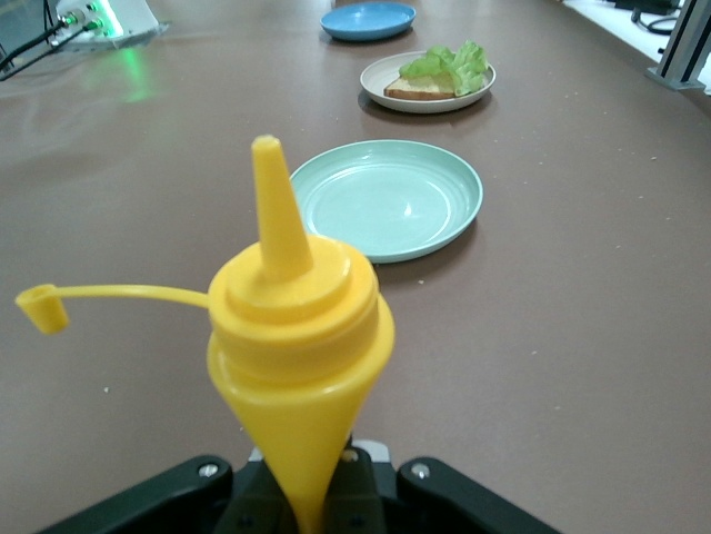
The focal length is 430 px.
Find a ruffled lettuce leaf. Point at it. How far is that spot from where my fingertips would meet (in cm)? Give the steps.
Where the fingertips would meet: at (330, 425), depth ~ 16.4 cm
Ruffled lettuce leaf: at (464, 66), depth ~ 60.4 cm
Ahead = object depth - fingertip depth = 60.4 - 16.4 = 44.0 cm
Right of the fingertips ~ 16.1 cm
Down from the fingertips ~ -34.6 cm
Straight-line distance = sqrt(ahead**2 + right**2 + down**2) = sqrt(44.0**2 + 16.1**2 + (-34.6)**2) = 58.2 cm
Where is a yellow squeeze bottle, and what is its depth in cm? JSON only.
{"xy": [300, 347], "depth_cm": 8.5}
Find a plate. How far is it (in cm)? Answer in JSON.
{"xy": [396, 199], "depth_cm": 44.3}
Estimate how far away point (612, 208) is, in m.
0.422
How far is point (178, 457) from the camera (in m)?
0.271
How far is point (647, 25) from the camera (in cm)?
81.1
